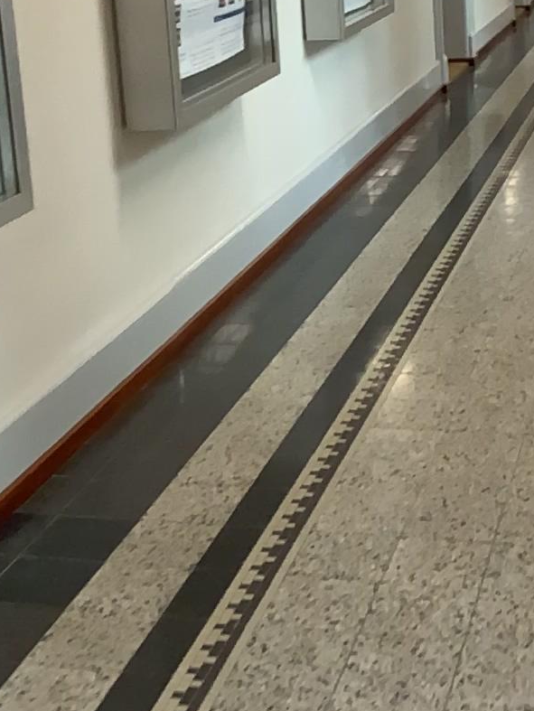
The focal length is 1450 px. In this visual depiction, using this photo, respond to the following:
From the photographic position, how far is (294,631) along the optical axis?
2830mm

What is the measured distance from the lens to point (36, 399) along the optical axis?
361cm

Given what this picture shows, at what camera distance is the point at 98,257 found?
3868 mm

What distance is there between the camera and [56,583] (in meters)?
3.09

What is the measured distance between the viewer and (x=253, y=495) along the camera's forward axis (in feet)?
11.2

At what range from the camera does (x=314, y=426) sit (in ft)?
12.4

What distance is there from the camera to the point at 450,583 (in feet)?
9.71

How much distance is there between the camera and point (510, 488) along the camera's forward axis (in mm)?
3368

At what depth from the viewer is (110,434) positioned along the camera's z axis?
3859 mm
